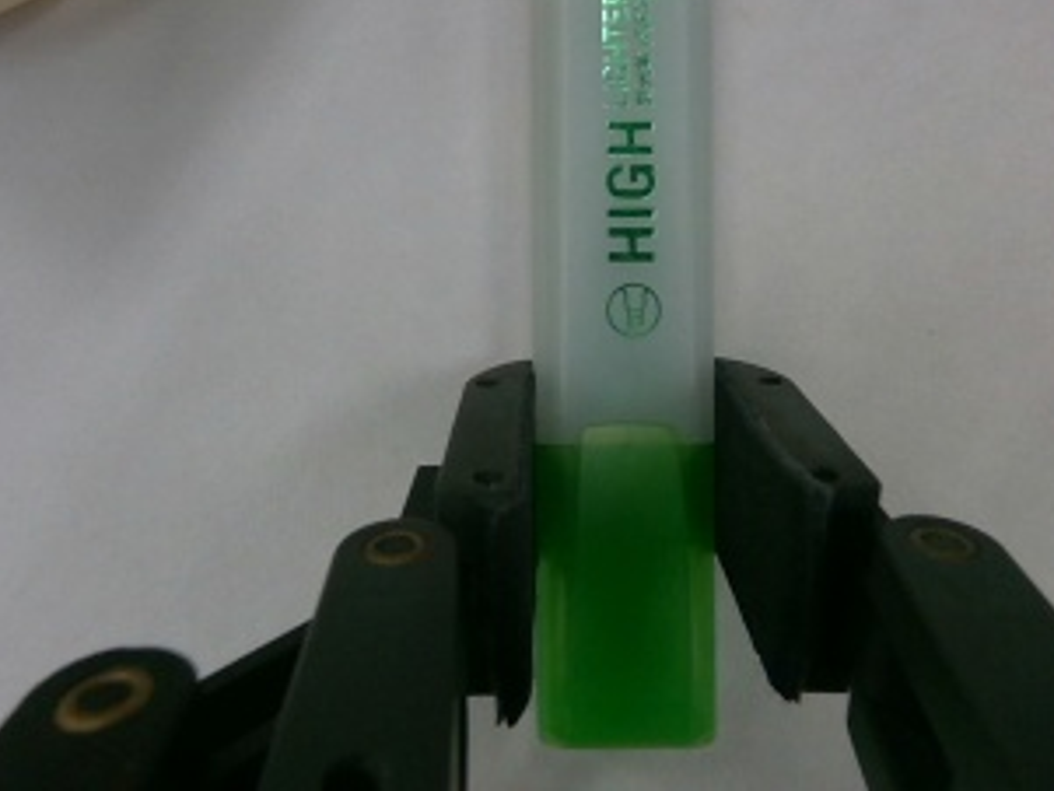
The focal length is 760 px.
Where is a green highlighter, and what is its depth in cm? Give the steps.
Position in the image: (625, 309)
Opposite edges: (538, 350), (710, 349)
Span in the image = sqrt((710 - 538)^2 + (350 - 349)^2) = 172 px
True span: about 2.0 cm
Depth = focal length * true span / span in the image = 760 * 2.0 / 172 = 8.8 cm
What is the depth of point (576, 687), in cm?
8.3
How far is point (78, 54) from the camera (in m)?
0.116
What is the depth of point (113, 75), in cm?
11.5
